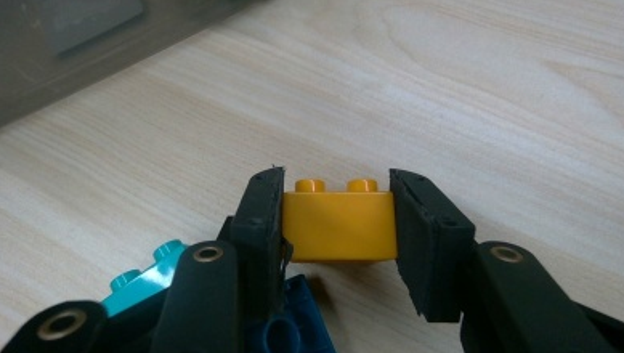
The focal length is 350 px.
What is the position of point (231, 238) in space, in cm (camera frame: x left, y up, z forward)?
(1.7, -1.3, 7.2)

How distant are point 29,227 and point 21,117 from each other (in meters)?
0.053

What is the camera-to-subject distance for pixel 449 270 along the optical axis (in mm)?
73

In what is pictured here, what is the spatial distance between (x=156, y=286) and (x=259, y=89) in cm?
9.5

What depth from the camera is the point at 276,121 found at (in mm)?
145

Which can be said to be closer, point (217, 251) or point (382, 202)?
point (217, 251)

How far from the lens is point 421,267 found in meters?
0.077

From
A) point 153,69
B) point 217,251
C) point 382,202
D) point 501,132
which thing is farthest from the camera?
point 153,69

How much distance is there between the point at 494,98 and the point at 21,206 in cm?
20.1

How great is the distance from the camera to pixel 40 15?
17.1cm

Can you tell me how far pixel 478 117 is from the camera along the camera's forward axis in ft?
0.447

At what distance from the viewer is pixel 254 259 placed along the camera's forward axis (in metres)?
0.072

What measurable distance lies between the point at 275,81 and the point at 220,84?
24 millimetres

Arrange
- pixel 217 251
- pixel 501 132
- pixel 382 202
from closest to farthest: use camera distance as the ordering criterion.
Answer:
pixel 217 251 → pixel 382 202 → pixel 501 132

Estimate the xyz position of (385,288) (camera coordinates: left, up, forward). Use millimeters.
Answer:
(-26, -39, 123)

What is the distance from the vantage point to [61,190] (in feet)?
0.479

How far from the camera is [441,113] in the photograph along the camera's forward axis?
0.454 ft

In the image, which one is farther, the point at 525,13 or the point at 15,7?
the point at 15,7

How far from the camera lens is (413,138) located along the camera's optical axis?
0.137 metres

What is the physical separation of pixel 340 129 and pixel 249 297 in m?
0.084

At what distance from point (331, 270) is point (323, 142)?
0.163 ft

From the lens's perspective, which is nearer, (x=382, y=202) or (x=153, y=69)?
(x=382, y=202)

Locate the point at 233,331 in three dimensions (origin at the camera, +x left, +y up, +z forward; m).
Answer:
(0.011, -0.022, 0.050)
